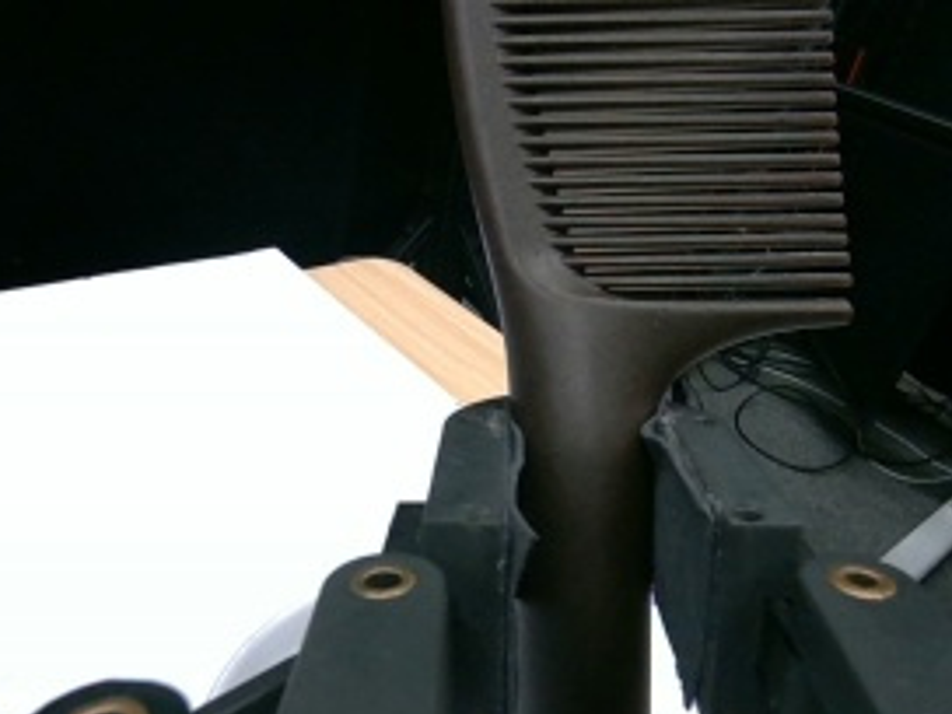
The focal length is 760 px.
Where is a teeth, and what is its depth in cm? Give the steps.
Pixel: (673, 120)
Endpoints: (523, 148), (834, 148)
Span in pixels = 834 - 523 = 311 px
Real span ≈ 4.0 cm
Distance = focal length × real span / span in pixels = 760 × 4.0 / 311 = 9.8 cm
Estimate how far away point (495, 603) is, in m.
0.076
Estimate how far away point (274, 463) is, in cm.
34.7
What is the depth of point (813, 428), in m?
1.777
